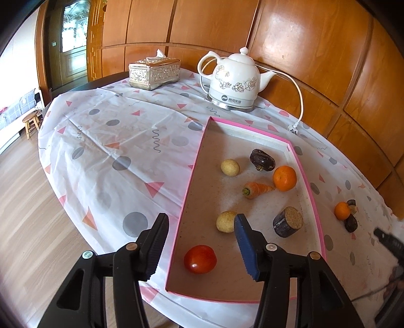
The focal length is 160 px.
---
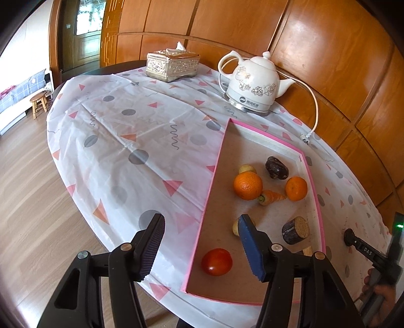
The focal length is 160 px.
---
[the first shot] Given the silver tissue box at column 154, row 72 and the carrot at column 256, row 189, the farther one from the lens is the silver tissue box.
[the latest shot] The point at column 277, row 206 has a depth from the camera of 8.4 in.
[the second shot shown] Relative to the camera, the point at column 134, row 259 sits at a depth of 2.6 in.
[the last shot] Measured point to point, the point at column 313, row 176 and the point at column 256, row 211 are 8.6 in apart.
